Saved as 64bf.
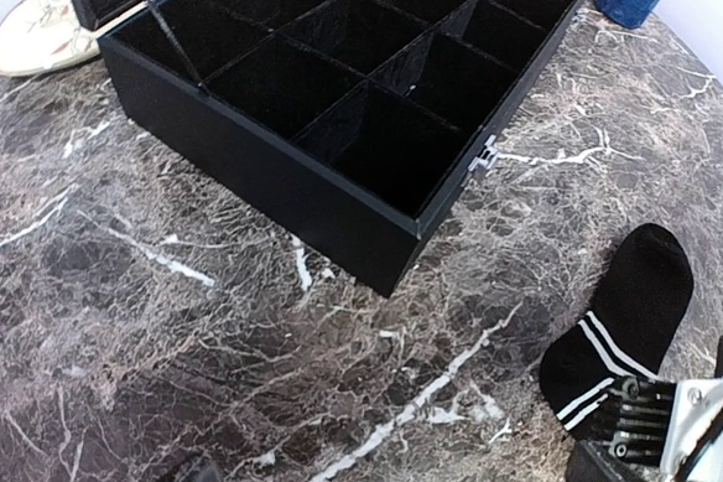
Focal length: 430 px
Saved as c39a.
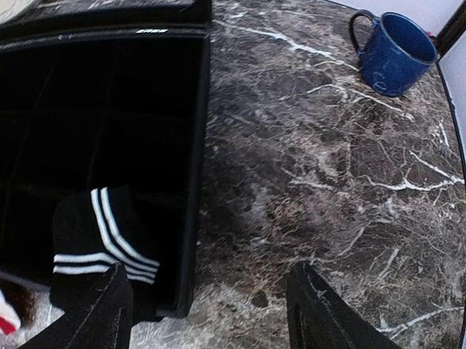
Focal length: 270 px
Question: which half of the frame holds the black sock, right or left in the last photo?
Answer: left

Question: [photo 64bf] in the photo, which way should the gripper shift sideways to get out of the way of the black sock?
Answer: left

